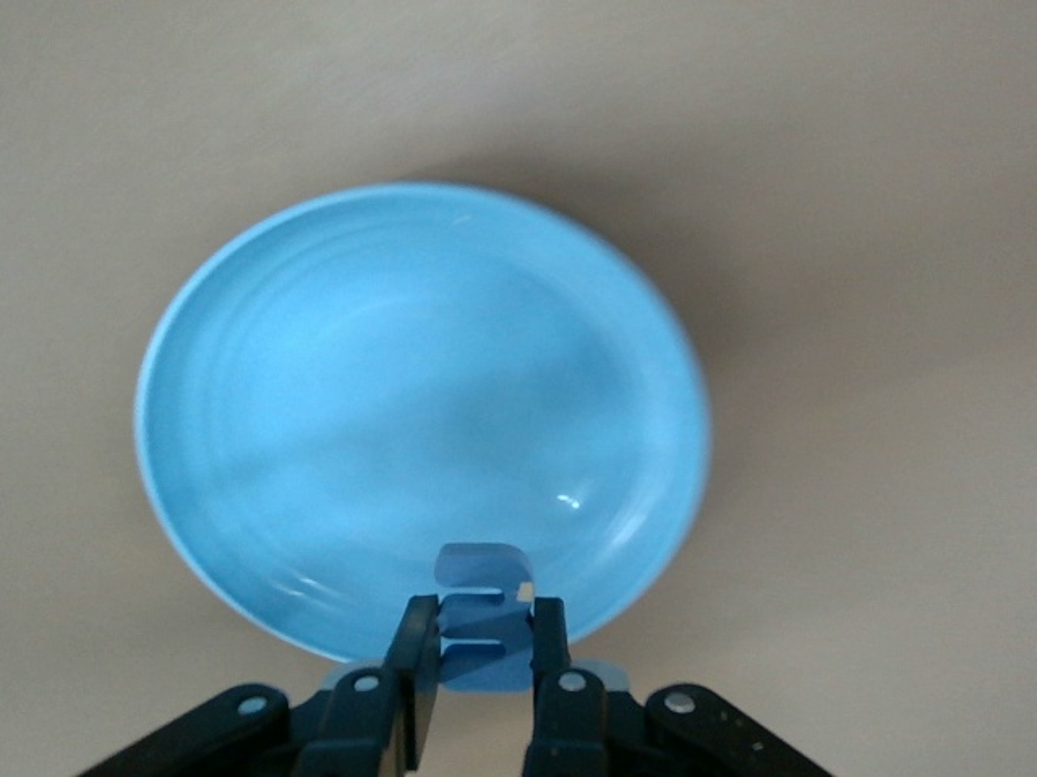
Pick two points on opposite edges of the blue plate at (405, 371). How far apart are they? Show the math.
Actual size ~ 19.5 cm
Edges: (136, 443), (704, 390)
Size in the image = sqrt((704 - 136)**2 + (443 - 390)**2) = 570 px
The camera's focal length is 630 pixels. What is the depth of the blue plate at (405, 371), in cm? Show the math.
Depth = focal length * actual size / size in the image = 630 * 19.5 / 570 = 21.6 cm
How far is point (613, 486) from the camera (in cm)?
24.6
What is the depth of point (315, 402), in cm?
23.0
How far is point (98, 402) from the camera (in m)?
0.23
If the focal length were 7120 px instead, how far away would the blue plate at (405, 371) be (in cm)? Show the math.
Depth = focal length * actual size / size in the image = 7120 * 19.5 / 570 = 243.6 cm
